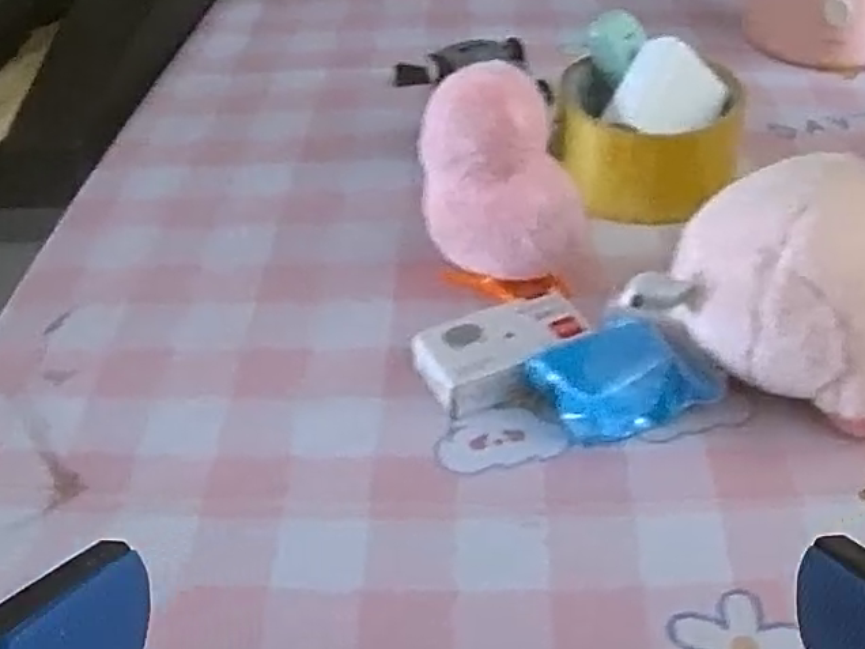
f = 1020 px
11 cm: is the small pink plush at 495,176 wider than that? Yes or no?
No
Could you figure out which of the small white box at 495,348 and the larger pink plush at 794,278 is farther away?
small white box
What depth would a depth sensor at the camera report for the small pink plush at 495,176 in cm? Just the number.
34.6
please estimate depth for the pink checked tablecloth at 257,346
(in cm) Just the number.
35.9
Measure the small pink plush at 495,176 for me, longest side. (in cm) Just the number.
7.8
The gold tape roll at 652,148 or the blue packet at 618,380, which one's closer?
blue packet
